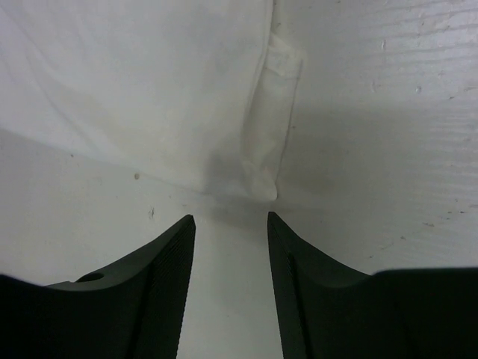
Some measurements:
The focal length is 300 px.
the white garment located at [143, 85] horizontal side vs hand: left
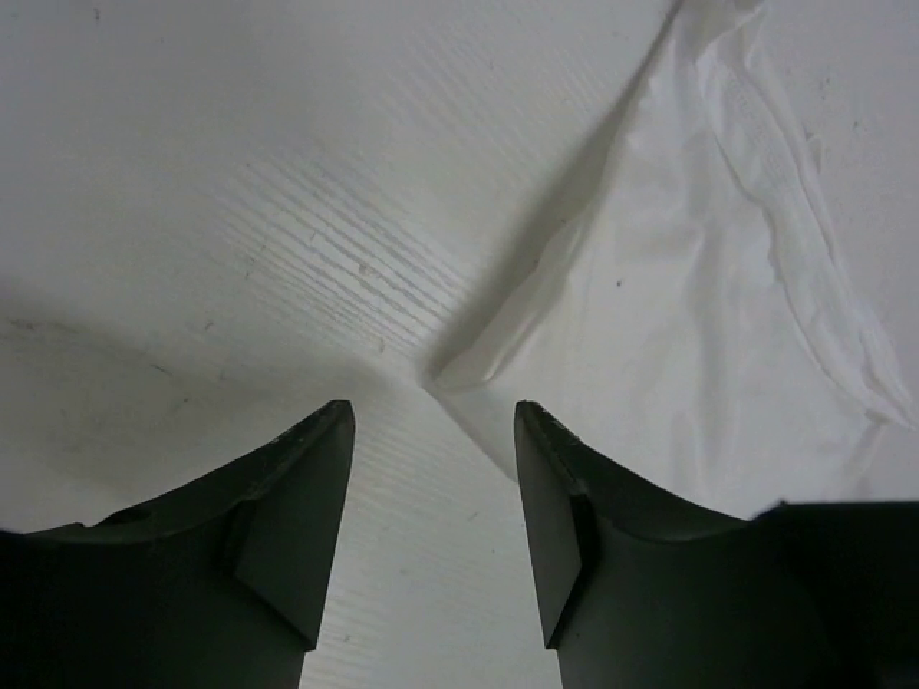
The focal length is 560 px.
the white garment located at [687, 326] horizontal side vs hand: right
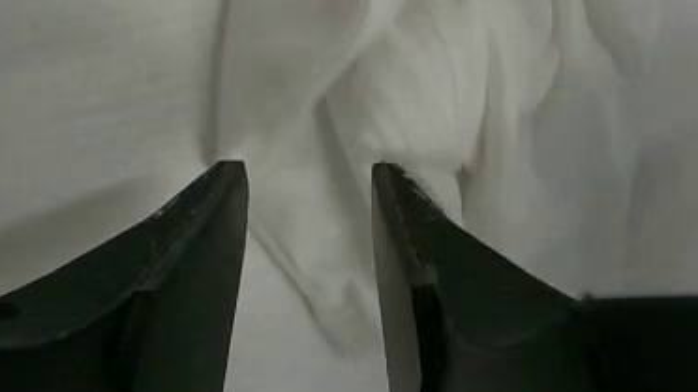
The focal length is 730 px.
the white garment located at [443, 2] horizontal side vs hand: right
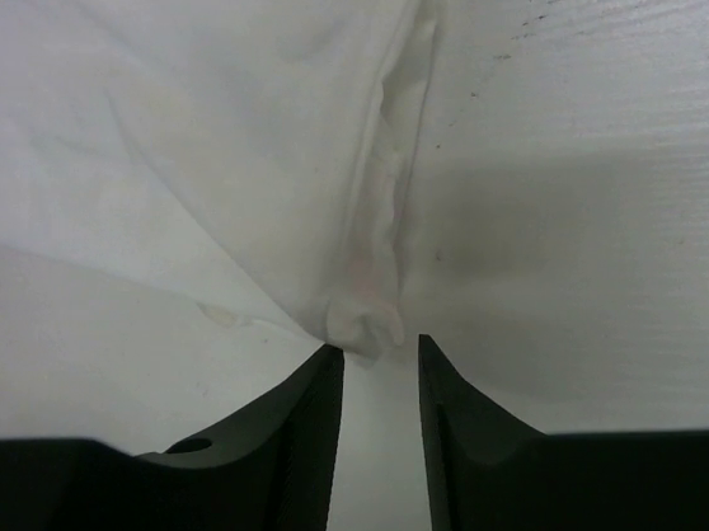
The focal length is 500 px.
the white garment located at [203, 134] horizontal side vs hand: left
